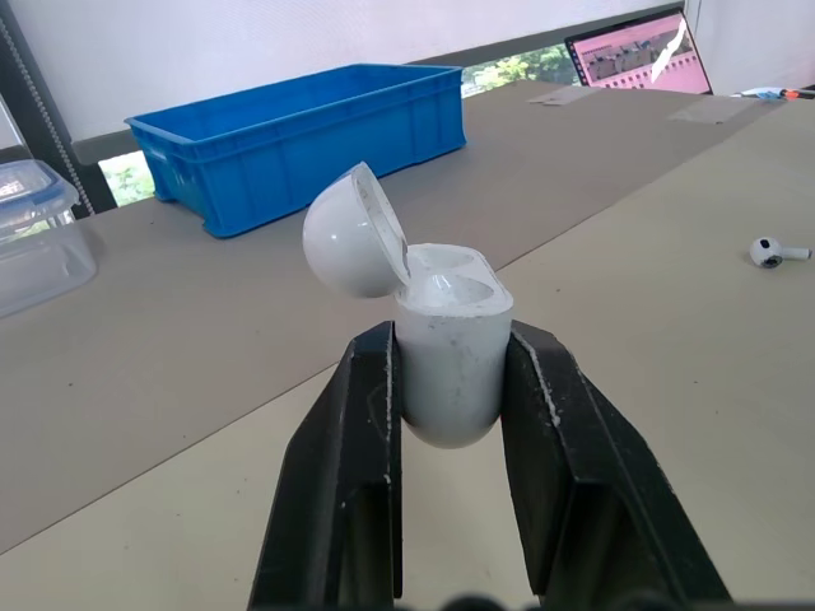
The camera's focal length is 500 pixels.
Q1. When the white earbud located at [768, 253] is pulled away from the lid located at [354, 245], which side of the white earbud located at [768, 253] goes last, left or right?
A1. Left

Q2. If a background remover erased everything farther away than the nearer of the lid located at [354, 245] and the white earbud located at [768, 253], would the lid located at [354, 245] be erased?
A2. No

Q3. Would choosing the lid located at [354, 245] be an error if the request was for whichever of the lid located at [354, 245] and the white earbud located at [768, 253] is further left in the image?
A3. No

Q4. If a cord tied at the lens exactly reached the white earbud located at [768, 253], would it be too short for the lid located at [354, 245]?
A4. No

